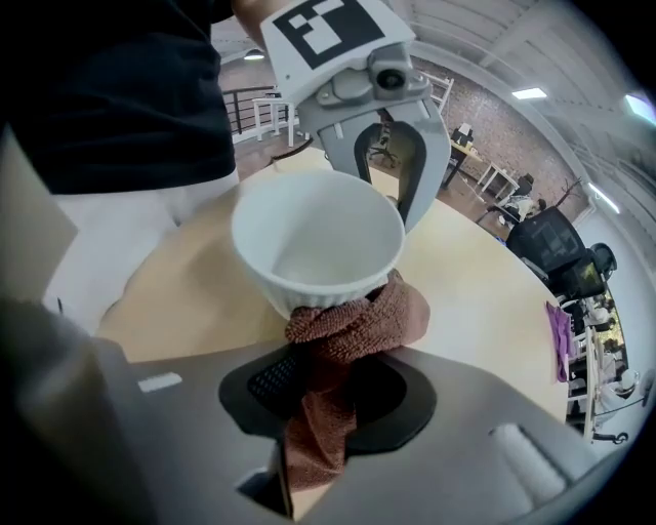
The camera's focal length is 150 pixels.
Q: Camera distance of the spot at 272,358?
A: 0.070 m
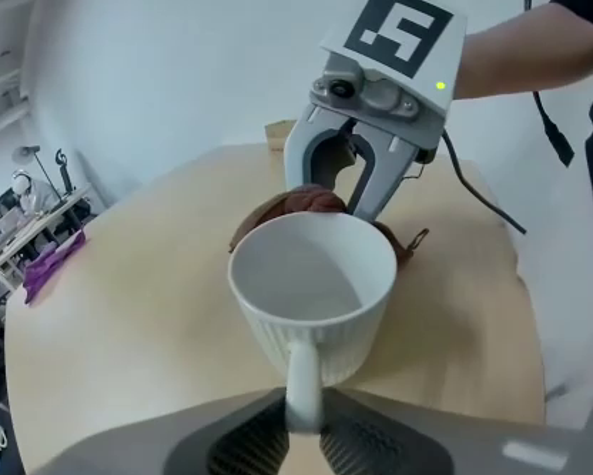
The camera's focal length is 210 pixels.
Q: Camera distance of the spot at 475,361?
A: 0.133 m
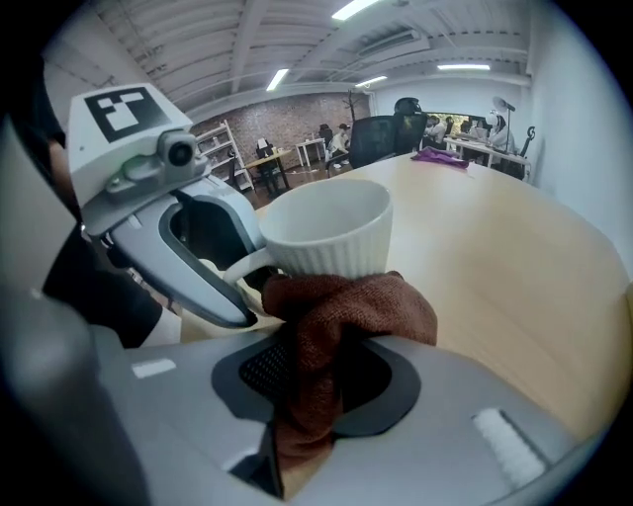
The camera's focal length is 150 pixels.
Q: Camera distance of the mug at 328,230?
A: 0.136 m
